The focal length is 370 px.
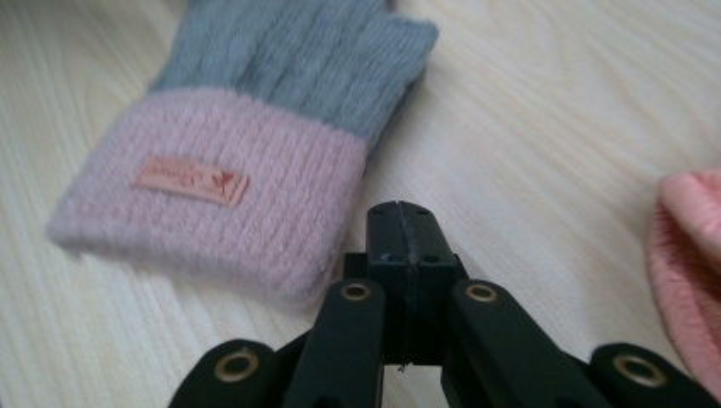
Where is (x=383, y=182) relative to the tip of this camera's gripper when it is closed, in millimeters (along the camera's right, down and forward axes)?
(0, -15, 30)

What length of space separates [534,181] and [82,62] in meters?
0.208

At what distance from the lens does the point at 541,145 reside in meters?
0.145

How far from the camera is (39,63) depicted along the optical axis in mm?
173

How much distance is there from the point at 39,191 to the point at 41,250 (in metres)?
0.026

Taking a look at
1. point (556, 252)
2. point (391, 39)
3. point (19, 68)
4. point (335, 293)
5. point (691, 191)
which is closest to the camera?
point (335, 293)

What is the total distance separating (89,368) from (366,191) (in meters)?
0.111

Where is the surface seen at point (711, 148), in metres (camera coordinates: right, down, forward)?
(0.135, -0.021, 0.141)

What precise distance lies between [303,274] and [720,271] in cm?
13.0

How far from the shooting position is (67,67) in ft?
0.563

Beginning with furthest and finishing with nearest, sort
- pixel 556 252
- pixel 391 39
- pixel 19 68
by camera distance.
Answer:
pixel 19 68
pixel 391 39
pixel 556 252

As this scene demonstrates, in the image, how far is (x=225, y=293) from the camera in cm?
12.8

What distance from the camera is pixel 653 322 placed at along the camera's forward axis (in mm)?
119

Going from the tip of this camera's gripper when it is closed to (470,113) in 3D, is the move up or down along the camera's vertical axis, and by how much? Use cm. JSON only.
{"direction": "up", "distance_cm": 4.4}

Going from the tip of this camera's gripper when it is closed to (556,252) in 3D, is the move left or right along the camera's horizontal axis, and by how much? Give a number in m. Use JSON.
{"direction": "right", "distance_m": 0.060}

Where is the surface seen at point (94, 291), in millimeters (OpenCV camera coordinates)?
(-95, 31, 131)

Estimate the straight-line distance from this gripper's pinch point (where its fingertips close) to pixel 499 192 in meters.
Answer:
0.052

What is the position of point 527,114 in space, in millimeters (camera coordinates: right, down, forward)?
(69, -37, 151)

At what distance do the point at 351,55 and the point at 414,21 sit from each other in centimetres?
3.0

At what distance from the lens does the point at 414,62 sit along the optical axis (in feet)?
0.474

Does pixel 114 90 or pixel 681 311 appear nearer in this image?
pixel 681 311

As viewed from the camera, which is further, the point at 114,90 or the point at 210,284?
the point at 114,90

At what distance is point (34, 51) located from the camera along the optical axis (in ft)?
0.578

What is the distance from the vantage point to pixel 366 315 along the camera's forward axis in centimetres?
6.4

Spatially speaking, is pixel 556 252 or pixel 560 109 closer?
pixel 556 252

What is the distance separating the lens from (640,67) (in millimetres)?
158

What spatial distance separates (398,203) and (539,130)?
0.077 metres
